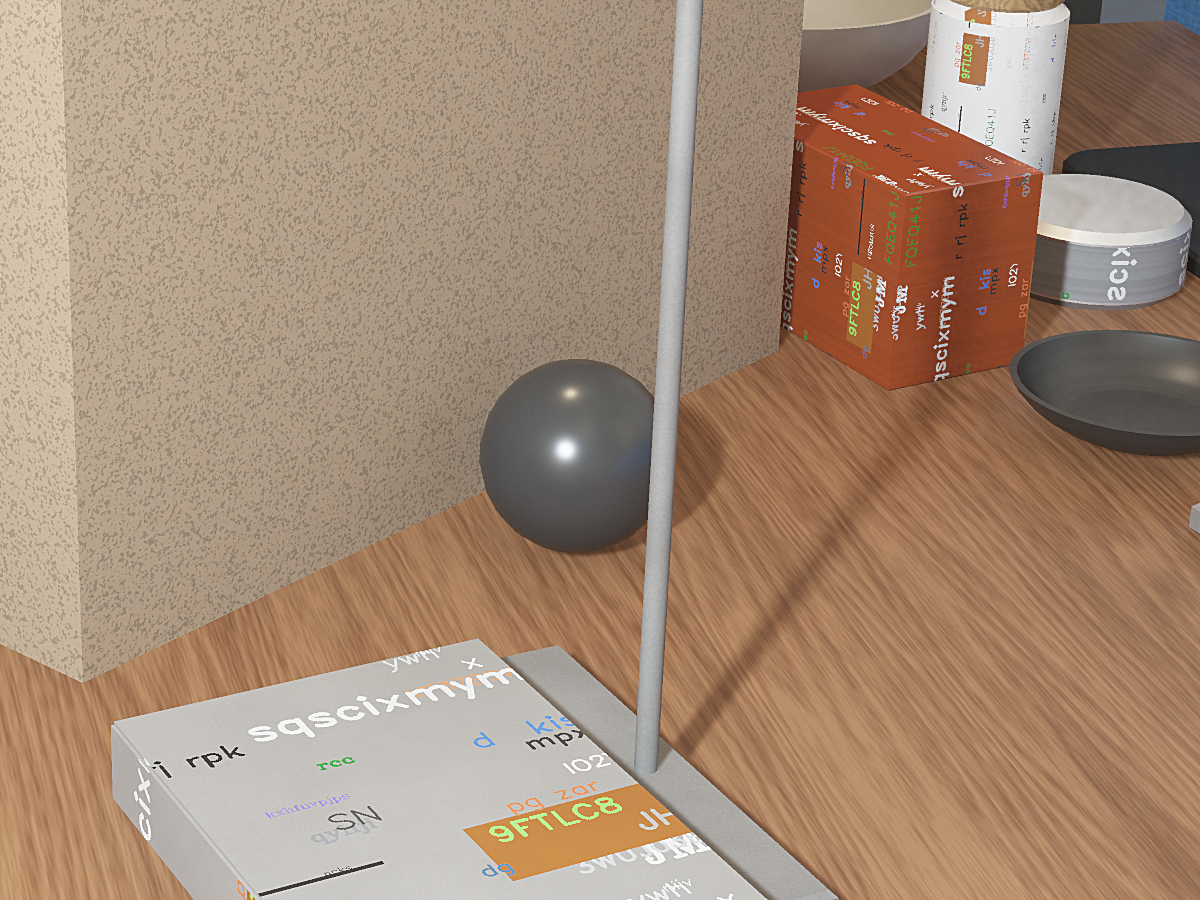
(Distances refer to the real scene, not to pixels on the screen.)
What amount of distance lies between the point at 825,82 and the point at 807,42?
3.2cm

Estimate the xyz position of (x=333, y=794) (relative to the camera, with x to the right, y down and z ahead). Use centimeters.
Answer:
(-7.4, 9.5, 80.9)

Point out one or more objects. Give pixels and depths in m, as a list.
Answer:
- can (1108, 243): 1.231 m
- ball (570, 455): 0.971 m

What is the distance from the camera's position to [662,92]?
3.515ft

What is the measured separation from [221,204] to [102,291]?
0.171 ft

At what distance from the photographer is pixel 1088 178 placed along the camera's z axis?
4.258 ft

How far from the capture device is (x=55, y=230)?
0.854 metres

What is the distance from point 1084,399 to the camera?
3.760 feet

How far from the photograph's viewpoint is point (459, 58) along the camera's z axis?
38.26 inches

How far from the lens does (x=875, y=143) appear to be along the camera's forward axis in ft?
3.861

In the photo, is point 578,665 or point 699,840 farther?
point 578,665

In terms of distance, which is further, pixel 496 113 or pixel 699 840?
pixel 496 113

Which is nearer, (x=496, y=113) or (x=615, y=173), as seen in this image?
(x=496, y=113)

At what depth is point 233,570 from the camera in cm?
95.5

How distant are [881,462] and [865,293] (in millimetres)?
92

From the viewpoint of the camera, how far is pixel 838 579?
1001 millimetres

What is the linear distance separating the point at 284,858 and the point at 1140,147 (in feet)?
2.546

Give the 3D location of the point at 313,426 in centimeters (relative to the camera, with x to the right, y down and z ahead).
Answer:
(-9.5, -0.8, 96.6)
